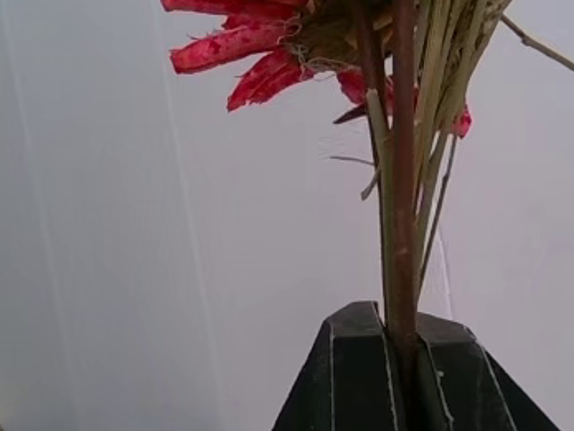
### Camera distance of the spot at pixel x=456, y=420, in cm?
Close to 6.4 cm.

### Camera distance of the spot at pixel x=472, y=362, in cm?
Roughly 7.2 cm from the viewpoint.

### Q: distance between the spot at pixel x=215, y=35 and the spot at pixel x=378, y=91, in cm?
Best guess: 3.8 cm.

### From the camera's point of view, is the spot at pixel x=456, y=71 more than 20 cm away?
nope

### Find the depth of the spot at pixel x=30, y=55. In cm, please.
Around 102.7 cm.

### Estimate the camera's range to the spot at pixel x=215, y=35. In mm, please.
Looks like 118 mm.

